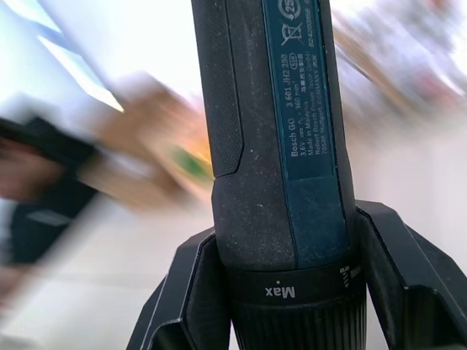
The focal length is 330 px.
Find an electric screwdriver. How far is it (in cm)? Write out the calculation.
Position in the image: (283, 205)
Endpoints: (213, 189), (350, 172)
Size in pixels = sqrt((350 - 213)**2 + (189 - 172)**2) = 138 px
Actual size ~ 3.2 cm
Distance from the camera = focal length * actual size / size in pixels = 330 * 3.2 / 138 = 7.7 cm
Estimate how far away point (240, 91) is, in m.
0.07
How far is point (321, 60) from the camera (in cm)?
7.2
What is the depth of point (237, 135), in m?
0.07
